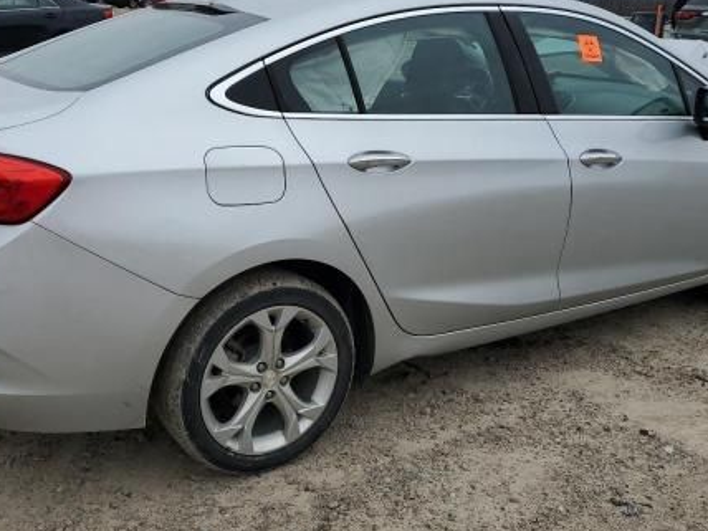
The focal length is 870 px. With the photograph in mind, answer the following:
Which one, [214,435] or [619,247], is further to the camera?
[619,247]

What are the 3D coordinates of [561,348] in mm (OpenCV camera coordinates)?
(920, 367, 3903)

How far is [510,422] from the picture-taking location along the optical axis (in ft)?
10.6

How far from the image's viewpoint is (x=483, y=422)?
3.22 metres

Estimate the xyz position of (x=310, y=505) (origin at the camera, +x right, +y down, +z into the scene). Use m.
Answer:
(-0.13, 0.74, 2.68)

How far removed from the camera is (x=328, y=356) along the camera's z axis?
280 cm

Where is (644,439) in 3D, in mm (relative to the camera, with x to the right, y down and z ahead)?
(1039, 622, 3165)

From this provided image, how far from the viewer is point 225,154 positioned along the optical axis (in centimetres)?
247

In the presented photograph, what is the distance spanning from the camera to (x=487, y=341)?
332 centimetres

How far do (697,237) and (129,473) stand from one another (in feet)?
8.53

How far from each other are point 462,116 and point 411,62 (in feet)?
0.86

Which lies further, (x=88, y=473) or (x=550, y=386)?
(x=550, y=386)

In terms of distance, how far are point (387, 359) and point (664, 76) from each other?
181 cm

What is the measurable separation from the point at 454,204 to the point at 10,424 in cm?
155

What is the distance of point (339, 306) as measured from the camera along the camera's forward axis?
2828 millimetres

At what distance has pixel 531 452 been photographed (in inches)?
120

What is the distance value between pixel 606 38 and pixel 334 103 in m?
1.43

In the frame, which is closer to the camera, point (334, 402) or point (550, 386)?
point (334, 402)

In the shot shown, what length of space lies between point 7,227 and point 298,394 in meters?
1.10

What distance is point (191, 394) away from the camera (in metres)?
2.54

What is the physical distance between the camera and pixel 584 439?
3.15 metres
